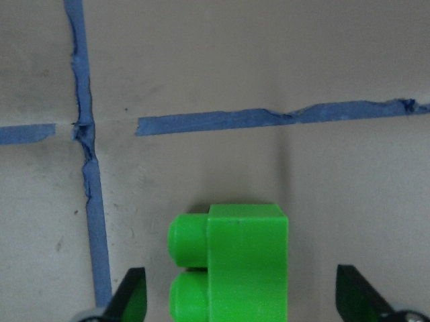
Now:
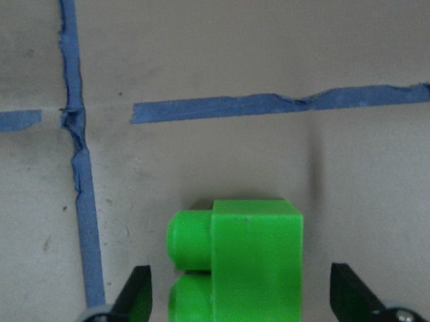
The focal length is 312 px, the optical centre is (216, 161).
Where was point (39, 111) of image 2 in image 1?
[54, 125]
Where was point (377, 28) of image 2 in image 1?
[356, 50]
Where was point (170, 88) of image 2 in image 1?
[171, 104]
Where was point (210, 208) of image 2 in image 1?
[207, 211]
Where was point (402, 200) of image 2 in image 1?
[381, 204]
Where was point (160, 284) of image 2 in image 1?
[162, 281]
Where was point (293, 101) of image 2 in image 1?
[281, 115]
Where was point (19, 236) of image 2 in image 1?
[34, 237]
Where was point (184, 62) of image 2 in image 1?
[183, 80]
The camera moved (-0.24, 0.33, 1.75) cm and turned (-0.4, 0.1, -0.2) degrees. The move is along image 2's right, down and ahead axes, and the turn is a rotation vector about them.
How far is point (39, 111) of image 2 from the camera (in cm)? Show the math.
Match in image 1: (54, 125)
Lens distortion: small
Corrected for the turn = (54, 125) rotated by (0.4, -0.1, 0.2) degrees = (53, 122)
Parallax in x = 53 - 39 = 14 px
Pixels from centre = 53 - 216 = -163 px
Depth = (focal length × move right - pixels from centre × move ahead) / parallax = (312 × (-0.24) - (-163) × 1.75) / 14 = (-74.88 - (-285.25)) / 14 = 210.37 / 14 = 15.0 cm
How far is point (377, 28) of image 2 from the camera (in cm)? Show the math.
Match in image 1: (356, 50)
Lens distortion: small
Corrected for the turn = (356, 50) rotated by (0.4, -0.1, 0.2) degrees = (356, 48)
Parallax in x = 356 - 377 = -21 px
Pixels from centre = 356 - 216 = 140 px
Depth = (focal length × move right - pixels from centre × move ahead) / parallax = (312 × (-0.24) - 140 × 1.75) / (-21) = (-74.88 - 245) / (-21) = -319.88 / (-21) = 15.2 cm
